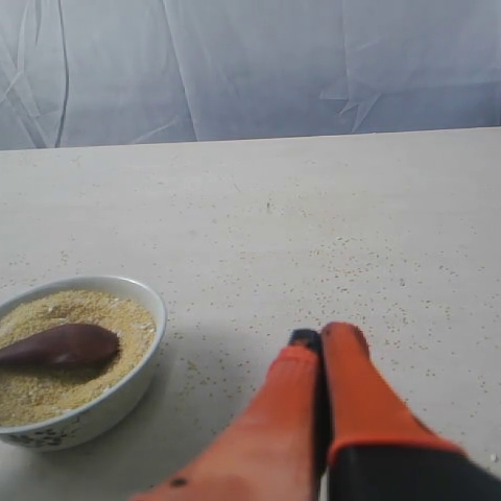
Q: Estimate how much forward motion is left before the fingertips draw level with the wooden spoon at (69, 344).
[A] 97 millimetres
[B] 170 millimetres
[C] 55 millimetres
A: [B]
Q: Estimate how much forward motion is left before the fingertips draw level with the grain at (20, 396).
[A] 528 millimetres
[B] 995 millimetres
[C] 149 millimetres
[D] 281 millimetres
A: [C]
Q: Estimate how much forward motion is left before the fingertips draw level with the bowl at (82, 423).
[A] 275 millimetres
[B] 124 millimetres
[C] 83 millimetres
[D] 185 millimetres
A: [B]
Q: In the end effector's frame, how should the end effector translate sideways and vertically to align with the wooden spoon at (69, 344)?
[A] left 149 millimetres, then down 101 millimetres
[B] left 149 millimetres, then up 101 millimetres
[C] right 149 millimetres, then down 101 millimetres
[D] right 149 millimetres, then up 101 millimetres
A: [A]
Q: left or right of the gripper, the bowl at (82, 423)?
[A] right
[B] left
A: [B]
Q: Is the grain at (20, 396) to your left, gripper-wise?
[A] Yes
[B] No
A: [A]
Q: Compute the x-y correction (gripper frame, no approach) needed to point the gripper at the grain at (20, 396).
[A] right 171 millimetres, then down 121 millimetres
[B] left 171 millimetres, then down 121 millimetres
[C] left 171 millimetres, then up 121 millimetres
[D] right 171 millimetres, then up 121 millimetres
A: [B]
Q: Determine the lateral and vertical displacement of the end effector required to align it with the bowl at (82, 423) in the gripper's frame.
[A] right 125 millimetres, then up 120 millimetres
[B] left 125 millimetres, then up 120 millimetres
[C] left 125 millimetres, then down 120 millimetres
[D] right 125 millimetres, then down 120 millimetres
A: [C]
